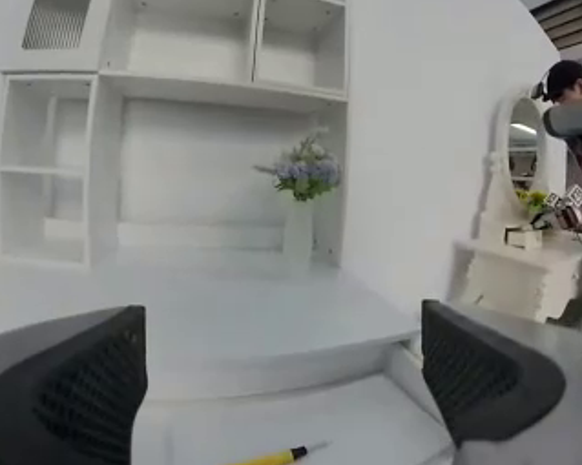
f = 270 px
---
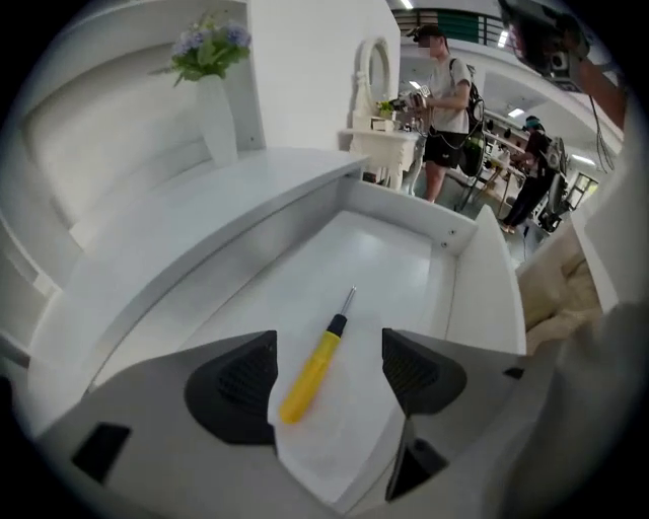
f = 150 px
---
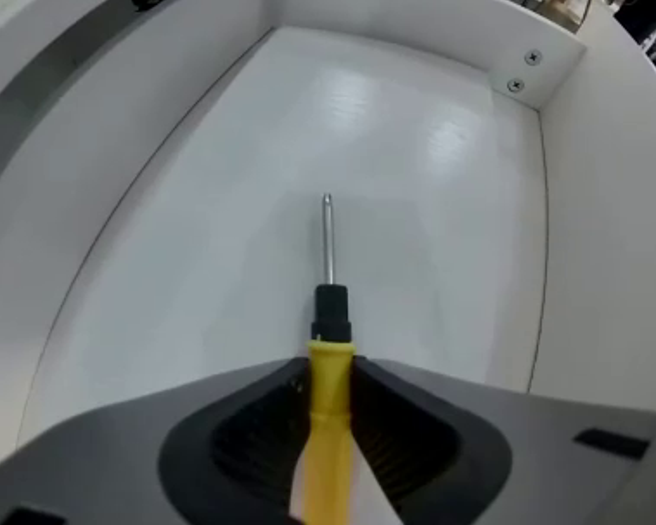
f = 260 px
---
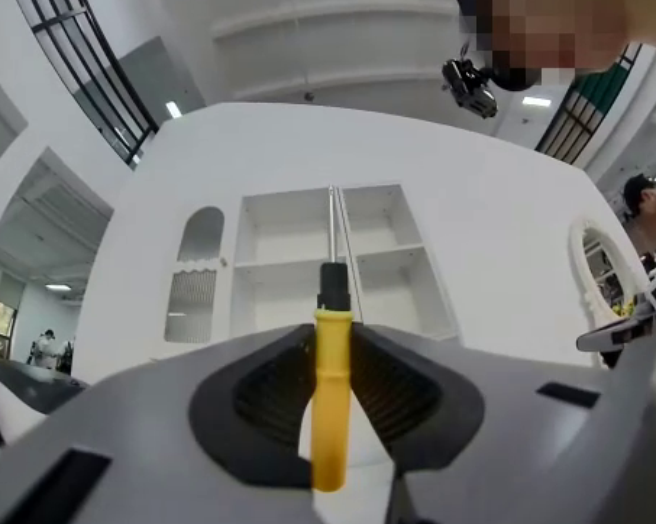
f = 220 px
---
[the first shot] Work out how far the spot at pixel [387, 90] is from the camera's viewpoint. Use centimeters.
98.1

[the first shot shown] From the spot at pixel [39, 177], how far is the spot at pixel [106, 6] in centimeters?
55.1

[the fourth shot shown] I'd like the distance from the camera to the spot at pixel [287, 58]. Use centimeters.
302.2

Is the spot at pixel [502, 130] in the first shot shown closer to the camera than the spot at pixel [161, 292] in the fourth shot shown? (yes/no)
no

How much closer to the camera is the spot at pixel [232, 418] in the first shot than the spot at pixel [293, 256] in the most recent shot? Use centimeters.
58.4

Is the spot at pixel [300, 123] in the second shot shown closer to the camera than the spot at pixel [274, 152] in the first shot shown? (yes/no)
yes

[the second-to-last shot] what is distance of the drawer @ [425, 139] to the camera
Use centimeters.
15.0

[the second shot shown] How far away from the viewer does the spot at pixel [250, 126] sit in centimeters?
38.1

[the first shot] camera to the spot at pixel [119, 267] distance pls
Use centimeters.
67.7

